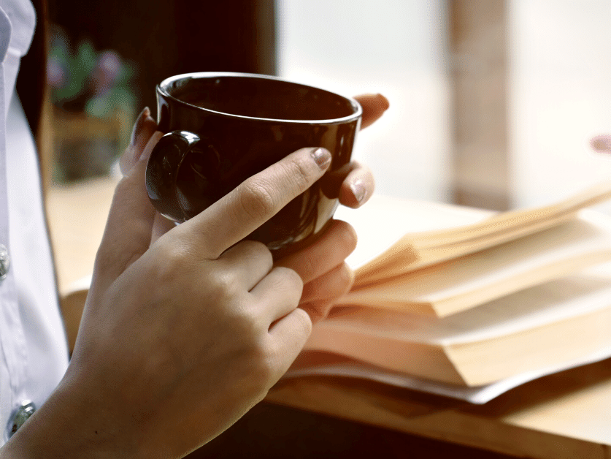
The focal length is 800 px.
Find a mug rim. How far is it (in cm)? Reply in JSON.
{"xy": [206, 75], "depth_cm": 38.0}
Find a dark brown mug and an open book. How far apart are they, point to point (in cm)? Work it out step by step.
Dark brown mug: pixel (246, 145), depth: about 32.2 cm
Open book: pixel (490, 295), depth: about 41.5 cm
Gap in the image plane: about 13.7 cm
Depth gap = 41.5 - 32.2 = 9.3 cm
Total distance = sqrt(gap in the image plane^2 + depth gap^2) = sqrt(13.7^2 + 9.3^2) = 16.6 cm
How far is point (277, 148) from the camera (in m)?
0.325
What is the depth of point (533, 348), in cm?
41.2
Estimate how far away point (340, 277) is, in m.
0.399
